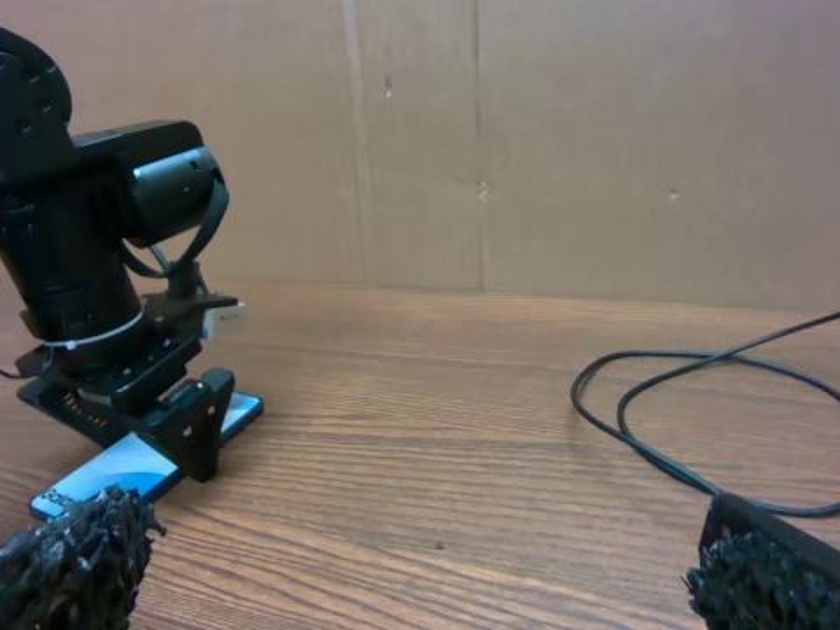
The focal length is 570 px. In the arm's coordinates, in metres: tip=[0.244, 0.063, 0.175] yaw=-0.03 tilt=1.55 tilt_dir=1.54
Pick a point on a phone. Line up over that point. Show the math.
Phone: at (128, 466)
Going straight down, the gripper lands: below the picture
Offset right in the picture ≈ -0.222 m
Offset up in the picture ≈ 0.233 m
Picture right, in the arm's axes = (cos(yaw), sin(yaw)) = (cos(-0.03), sin(-0.03)) = (1.000, -0.030)
Picture up, in the arm's axes = (-sin(yaw), cos(yaw)) = (0.030, 1.000)
Move = offset right * picture right + offset up * picture up = -0.222 * (1.000, -0.030) + 0.233 * (0.030, 1.000) = (-0.215, 0.240) m
Goal = tip + move = (0.244, 0.063) + (-0.215, 0.240) = (0.029, 0.303) m
Length of the move = sqrt((-0.215)^2 + 0.240^2) = 0.322 m
Lined up before the move (within 0.02 m)? 0.322 >= 0.02, so no
